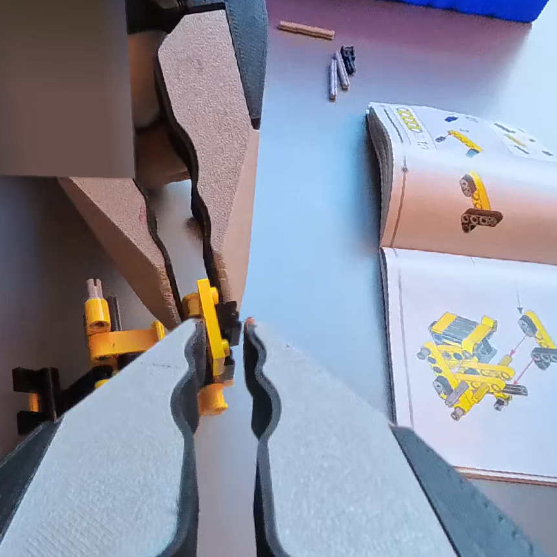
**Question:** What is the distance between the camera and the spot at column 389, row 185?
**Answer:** 281 millimeters.

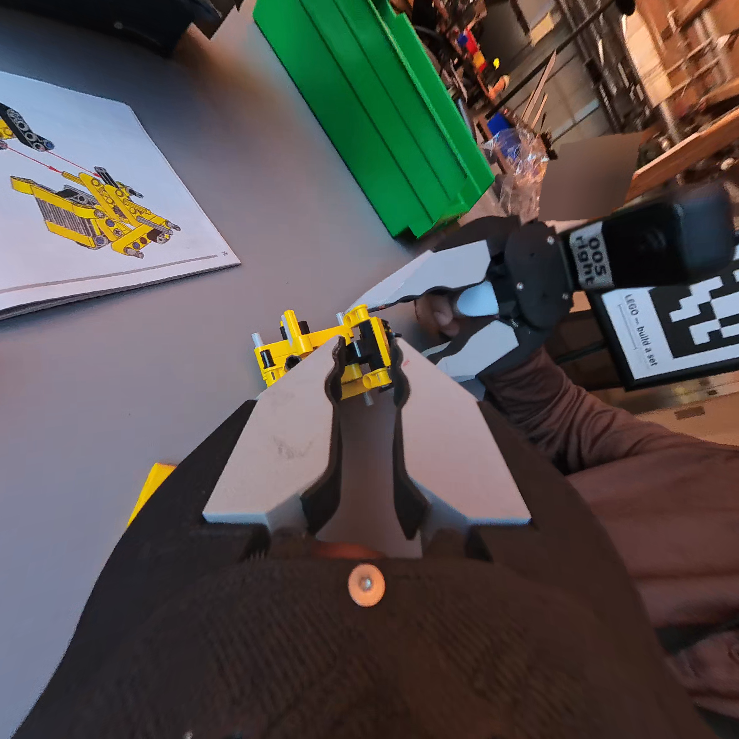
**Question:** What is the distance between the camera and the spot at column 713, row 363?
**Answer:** 591 millimeters.

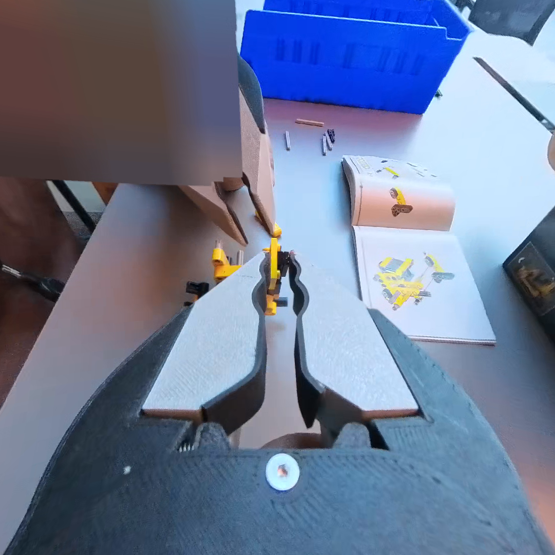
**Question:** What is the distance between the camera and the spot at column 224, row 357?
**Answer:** 77 millimeters.

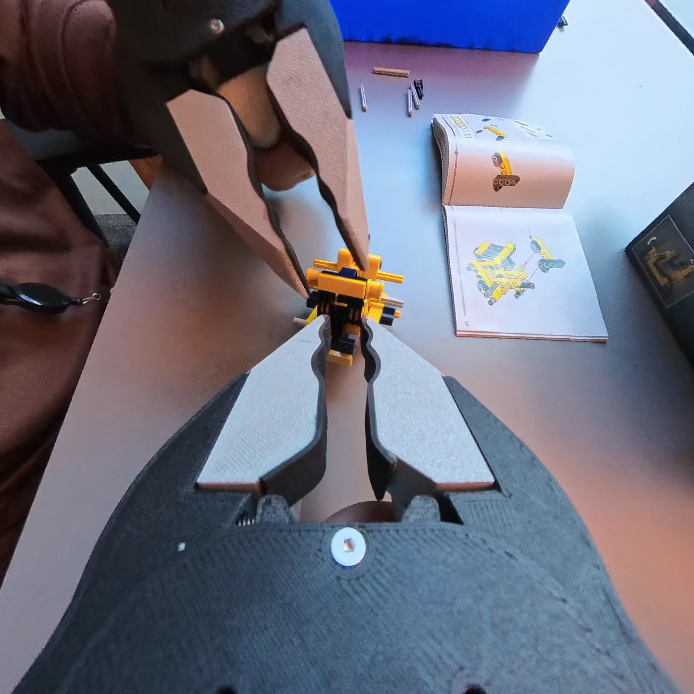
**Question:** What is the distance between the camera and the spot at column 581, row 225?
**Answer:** 237 millimeters.

